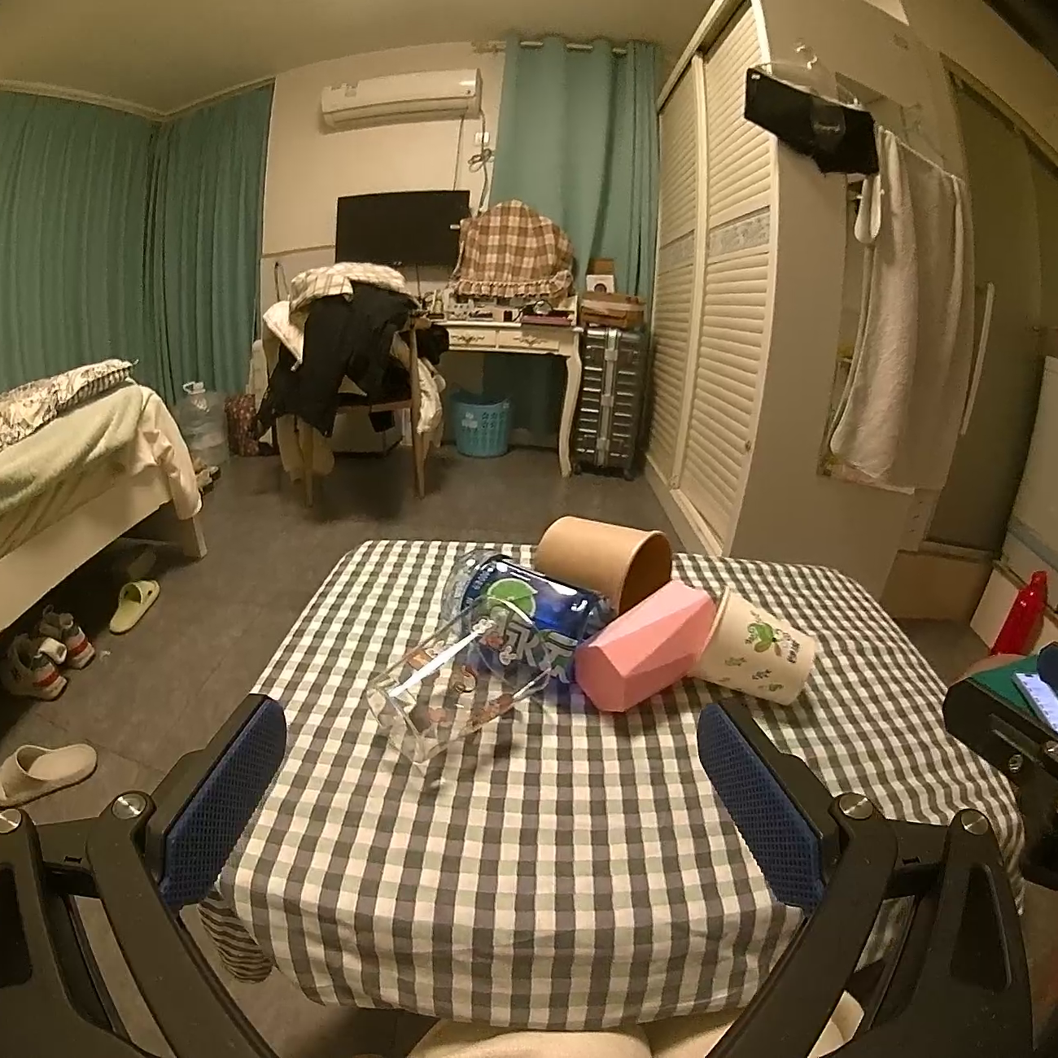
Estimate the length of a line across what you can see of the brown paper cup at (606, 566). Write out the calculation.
Physical size ≈ 11.5 cm
Edges: (533, 554), (670, 577)
Apparent size = sqrt((670 - 533)^2 + (577 - 554)^2) = 139 px
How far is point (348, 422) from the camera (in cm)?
228.6
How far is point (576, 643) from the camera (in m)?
0.305
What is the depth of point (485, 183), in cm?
209.9
